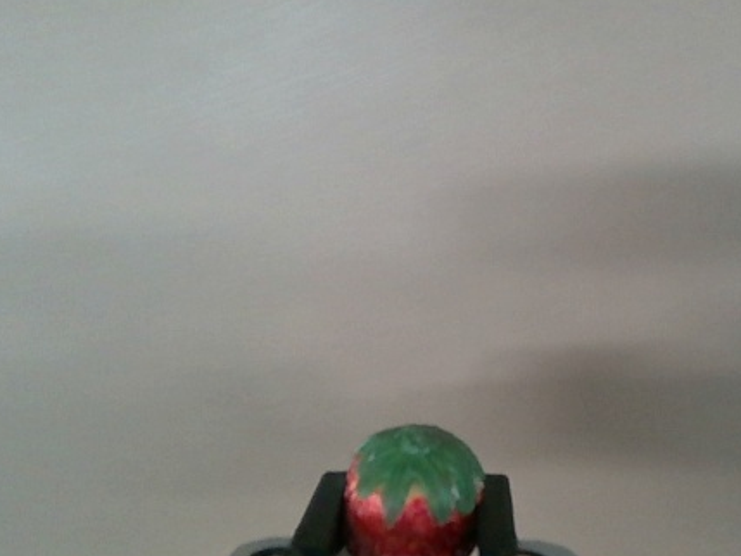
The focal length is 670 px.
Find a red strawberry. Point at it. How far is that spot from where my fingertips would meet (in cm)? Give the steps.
Where the fingertips would meet: at (418, 513), depth ≈ 16.4 cm
Red strawberry: at (413, 475), depth ≈ 13.1 cm
Forward = object depth - fingertip depth = 13.1 - 16.4 = -3.3 cm
Right of the fingertips ≈ 0.1 cm
Down from the fingertips ≈ -1.9 cm
Straight-line distance = √(forward² + right² + down²) = √((-3.3)² + 0.1² + (-1.9)²) = 3.8 cm
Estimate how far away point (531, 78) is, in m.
0.22
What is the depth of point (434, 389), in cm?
24.8
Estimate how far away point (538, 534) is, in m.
0.26
